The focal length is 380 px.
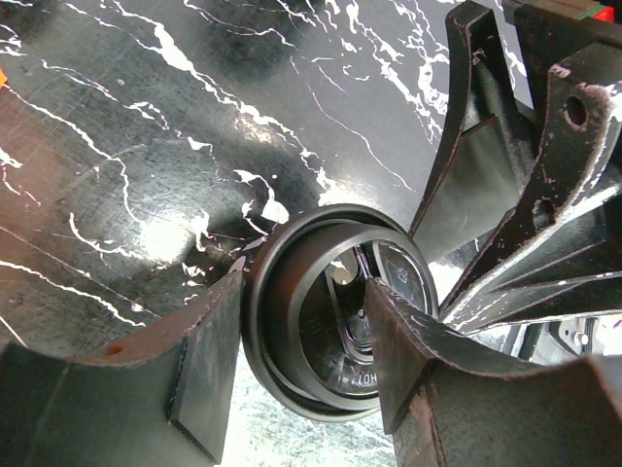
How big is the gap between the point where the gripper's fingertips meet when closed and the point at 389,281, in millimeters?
32

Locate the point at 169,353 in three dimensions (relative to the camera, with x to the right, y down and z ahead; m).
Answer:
(-0.027, 0.022, 0.071)

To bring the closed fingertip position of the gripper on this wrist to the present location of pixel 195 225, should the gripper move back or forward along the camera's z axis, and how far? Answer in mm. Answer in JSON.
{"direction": "forward", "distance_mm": 70}

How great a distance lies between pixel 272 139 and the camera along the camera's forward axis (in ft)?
0.80

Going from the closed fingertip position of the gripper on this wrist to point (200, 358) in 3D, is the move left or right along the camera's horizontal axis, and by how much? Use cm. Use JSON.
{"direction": "left", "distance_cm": 2.2}

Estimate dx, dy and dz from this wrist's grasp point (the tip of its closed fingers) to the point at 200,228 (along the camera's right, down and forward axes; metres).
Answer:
(-0.063, -0.024, 0.071)

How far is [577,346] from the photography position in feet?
1.28

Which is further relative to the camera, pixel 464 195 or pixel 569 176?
pixel 464 195

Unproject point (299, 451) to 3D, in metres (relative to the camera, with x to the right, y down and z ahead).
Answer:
(-0.008, 0.142, 0.249)

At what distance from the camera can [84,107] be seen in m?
0.19

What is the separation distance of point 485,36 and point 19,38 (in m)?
0.21

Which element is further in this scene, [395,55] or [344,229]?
[395,55]

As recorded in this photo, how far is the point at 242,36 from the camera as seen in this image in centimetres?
23.4

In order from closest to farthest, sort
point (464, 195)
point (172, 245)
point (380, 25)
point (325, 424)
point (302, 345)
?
1. point (302, 345)
2. point (464, 195)
3. point (172, 245)
4. point (325, 424)
5. point (380, 25)

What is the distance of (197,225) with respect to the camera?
22.0cm

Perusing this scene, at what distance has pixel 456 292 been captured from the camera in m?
0.15

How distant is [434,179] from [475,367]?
4.87 inches

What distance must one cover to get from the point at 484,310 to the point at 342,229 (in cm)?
7.0

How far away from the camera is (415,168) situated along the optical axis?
30.1 cm

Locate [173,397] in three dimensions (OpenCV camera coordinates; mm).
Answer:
(-24, 28, 66)

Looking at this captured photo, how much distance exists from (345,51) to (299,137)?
7.7cm

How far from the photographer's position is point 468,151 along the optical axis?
0.527 ft

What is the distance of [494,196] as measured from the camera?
0.18 meters

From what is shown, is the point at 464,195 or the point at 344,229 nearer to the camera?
the point at 344,229

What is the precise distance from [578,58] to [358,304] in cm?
10.0

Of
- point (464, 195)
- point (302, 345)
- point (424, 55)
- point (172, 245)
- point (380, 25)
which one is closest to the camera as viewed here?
point (302, 345)
